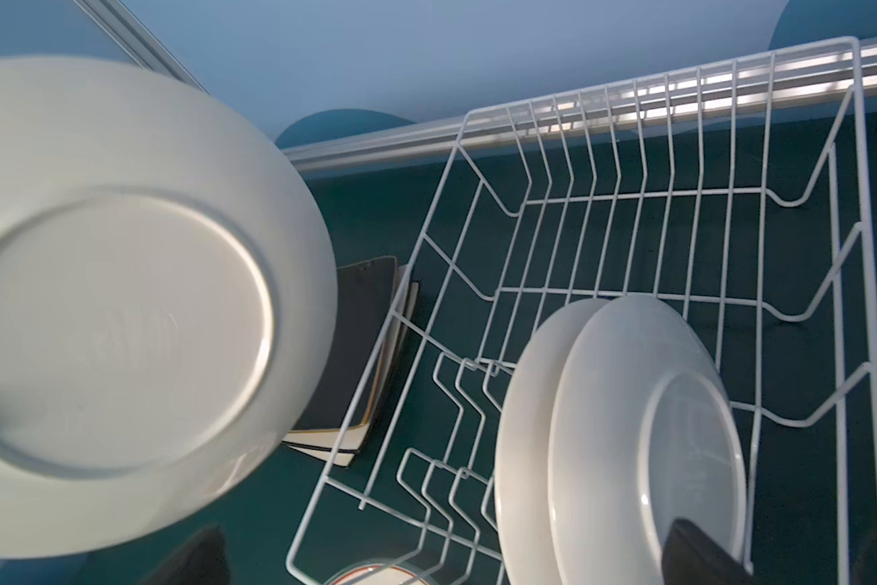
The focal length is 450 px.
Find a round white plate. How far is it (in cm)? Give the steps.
Location: (64, 309)
Edges: (60, 56), (60, 555)
Span in the image = 555 - 56 = 499 px
Actual span ≈ 18.9 cm
Depth = focal length × actual span / span in the image = 450 × 18.9 / 499 = 17.0 cm
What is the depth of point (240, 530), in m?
0.515
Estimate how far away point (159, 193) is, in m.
0.183
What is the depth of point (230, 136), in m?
0.203
